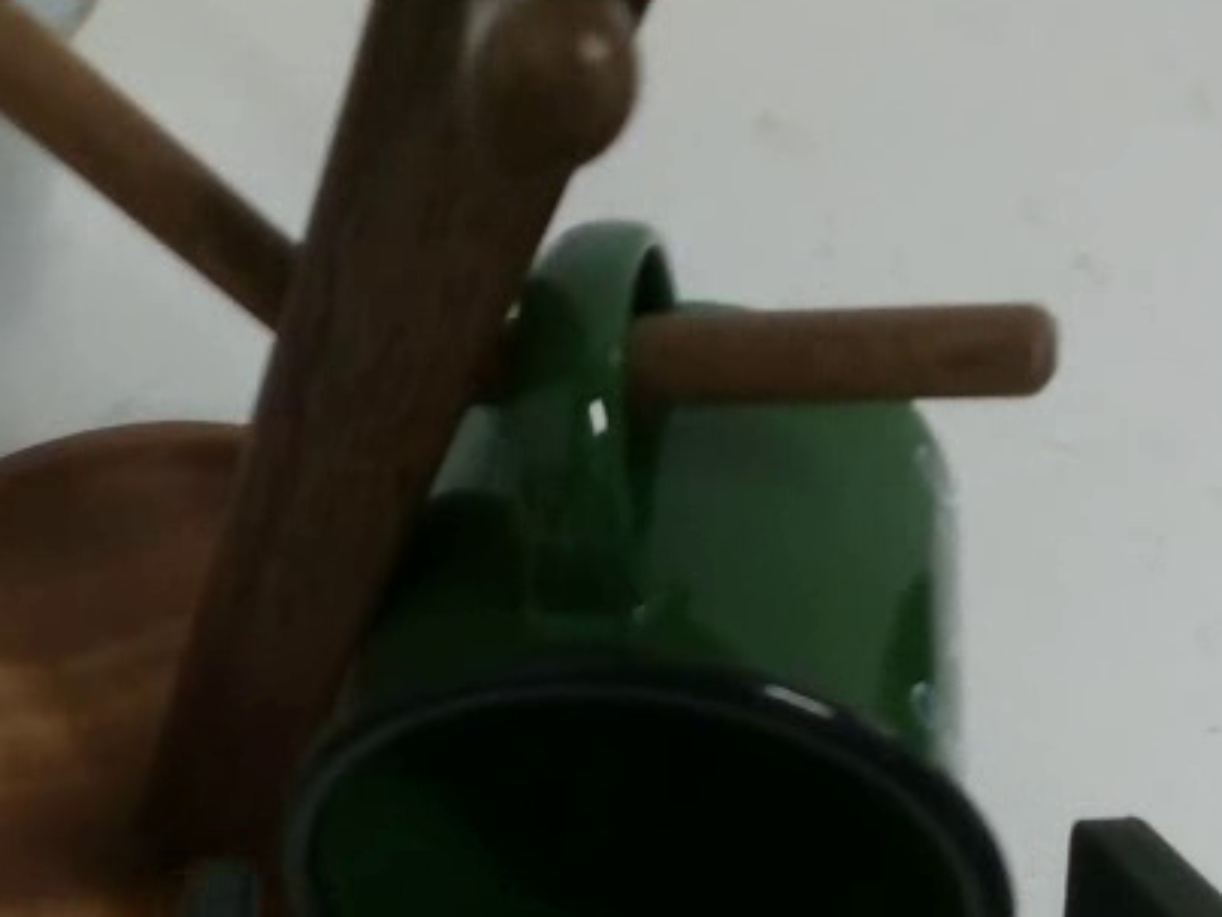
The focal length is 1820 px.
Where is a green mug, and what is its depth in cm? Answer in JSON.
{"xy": [633, 824], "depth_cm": 27.4}
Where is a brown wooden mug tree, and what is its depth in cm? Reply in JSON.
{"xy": [62, 694], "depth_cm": 30.3}
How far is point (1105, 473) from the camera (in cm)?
40.0
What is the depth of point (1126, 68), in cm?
47.1
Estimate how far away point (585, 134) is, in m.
0.098
